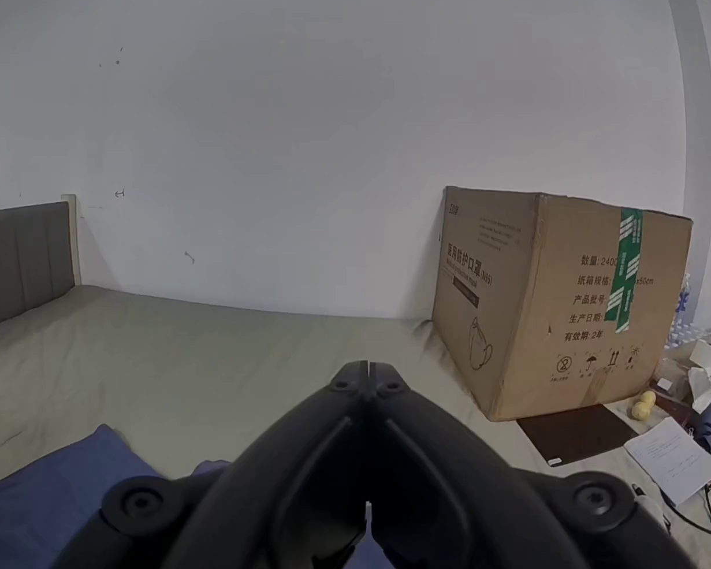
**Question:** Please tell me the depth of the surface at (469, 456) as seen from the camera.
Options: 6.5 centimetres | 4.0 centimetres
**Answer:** 6.5 centimetres

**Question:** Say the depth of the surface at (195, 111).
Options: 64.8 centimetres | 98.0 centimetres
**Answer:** 98.0 centimetres

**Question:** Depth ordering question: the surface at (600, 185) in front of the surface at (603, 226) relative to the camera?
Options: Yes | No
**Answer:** No

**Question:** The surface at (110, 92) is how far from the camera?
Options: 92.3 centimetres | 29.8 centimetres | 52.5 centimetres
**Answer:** 92.3 centimetres

